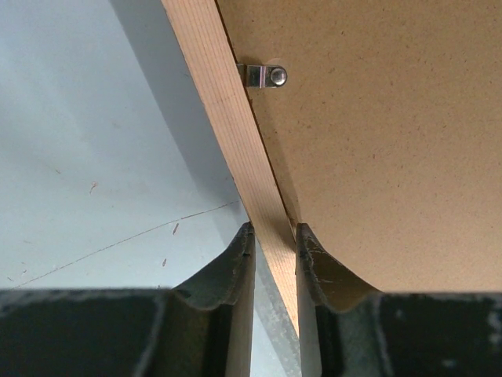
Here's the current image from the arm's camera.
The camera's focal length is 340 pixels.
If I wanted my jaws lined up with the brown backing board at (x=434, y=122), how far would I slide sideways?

7.0 centimeters right

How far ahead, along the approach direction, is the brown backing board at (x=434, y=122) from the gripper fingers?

3.8 centimeters

